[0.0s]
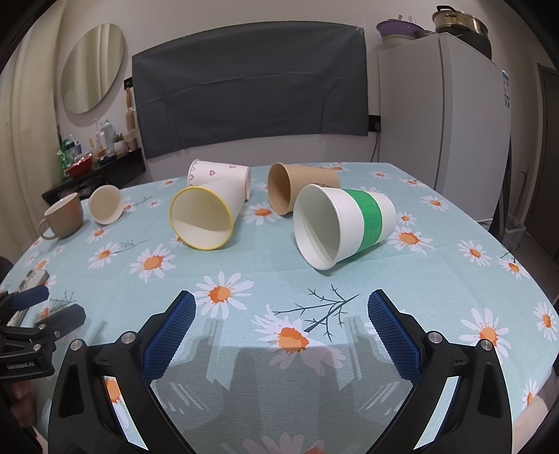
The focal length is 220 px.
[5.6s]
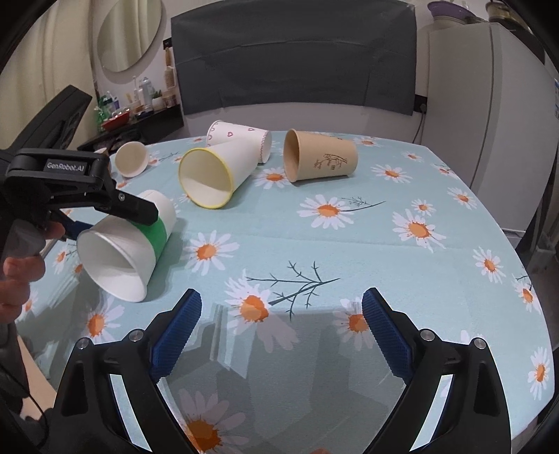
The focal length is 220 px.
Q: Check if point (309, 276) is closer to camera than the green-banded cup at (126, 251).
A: No
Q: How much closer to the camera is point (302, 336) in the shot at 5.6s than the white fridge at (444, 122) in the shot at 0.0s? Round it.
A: 14 in
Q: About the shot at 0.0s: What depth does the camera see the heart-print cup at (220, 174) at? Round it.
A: 12 in
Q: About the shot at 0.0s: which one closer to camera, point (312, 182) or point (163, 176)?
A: Point (312, 182)
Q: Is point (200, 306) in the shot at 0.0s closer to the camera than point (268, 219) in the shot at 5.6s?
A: Yes
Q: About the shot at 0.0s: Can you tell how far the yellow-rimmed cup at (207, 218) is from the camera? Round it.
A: 10 in
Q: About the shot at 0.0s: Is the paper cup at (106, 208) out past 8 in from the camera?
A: Yes
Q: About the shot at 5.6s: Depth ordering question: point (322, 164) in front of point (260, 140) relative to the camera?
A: Yes
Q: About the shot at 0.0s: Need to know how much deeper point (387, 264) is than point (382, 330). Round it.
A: 4 in
